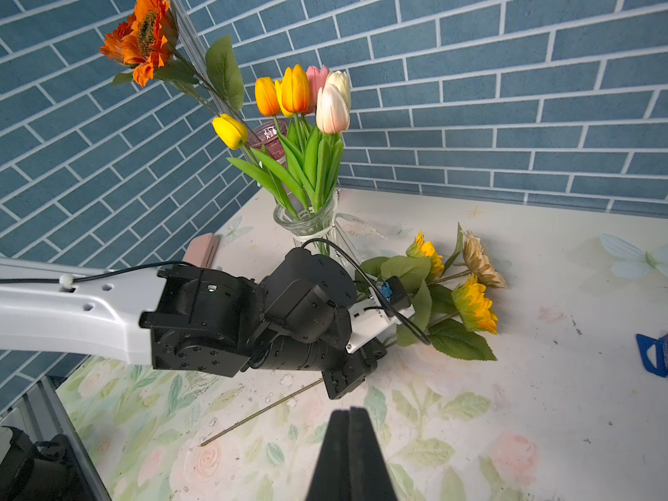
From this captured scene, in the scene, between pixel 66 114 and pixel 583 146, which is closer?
pixel 583 146

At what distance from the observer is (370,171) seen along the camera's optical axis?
28.03 inches

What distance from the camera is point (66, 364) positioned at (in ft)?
2.175

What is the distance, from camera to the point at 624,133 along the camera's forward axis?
0.401 metres

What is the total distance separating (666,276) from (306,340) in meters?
0.493

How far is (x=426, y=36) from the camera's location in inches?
18.16

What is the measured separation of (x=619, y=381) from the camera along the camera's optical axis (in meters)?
0.308

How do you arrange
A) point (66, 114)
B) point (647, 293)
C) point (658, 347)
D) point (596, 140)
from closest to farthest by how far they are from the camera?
point (658, 347)
point (647, 293)
point (596, 140)
point (66, 114)

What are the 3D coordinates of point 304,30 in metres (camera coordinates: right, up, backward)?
(-0.055, 0.396, -0.561)

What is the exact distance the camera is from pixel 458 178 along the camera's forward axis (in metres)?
0.596

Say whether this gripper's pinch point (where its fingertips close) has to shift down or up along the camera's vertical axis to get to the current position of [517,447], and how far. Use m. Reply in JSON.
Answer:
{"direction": "down", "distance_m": 0.151}

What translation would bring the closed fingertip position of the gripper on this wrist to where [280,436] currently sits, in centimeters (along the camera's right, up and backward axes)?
(-7.9, -19.1, -29.8)

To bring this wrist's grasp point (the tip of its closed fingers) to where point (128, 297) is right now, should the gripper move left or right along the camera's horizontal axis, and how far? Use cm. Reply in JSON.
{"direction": "left", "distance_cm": 15.1}

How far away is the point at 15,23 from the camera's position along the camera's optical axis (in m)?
0.526

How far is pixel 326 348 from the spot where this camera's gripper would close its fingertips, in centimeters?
20.8

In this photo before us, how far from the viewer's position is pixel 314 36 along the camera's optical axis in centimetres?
56.1

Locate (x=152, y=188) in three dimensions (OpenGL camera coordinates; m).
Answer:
(-0.457, 0.144, -0.732)

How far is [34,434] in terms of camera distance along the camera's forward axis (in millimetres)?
536

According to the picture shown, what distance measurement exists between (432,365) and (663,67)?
1.490 ft

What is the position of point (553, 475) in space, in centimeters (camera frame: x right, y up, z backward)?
(22.7, -21.7, -27.5)

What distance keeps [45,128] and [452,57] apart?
2.509 feet

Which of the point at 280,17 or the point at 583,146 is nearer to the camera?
the point at 583,146

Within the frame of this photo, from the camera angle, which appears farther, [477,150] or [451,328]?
[477,150]

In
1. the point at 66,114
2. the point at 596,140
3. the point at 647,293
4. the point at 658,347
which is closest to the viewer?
the point at 658,347

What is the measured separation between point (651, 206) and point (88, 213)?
1074mm

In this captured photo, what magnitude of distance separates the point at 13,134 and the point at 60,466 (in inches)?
21.47

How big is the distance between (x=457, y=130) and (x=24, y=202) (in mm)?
845
